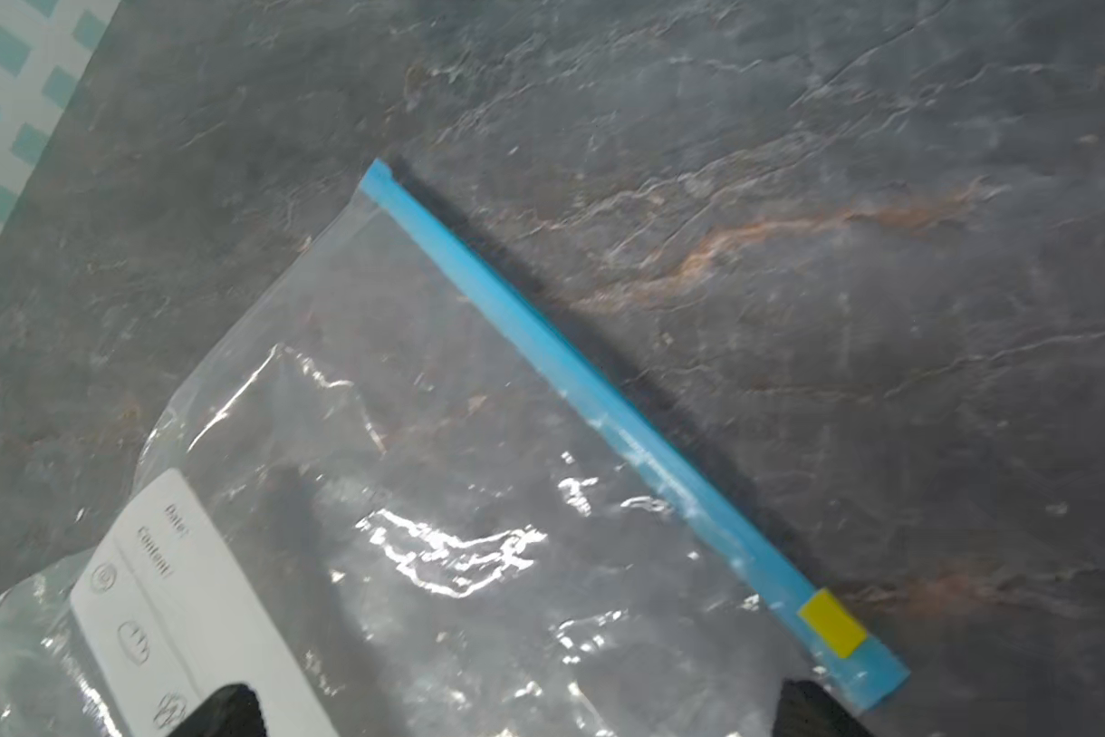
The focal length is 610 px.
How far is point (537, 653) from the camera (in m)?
0.19
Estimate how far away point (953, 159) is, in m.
0.18
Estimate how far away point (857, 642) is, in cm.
14.9
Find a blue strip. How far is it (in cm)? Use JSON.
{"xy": [869, 673], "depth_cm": 14.8}
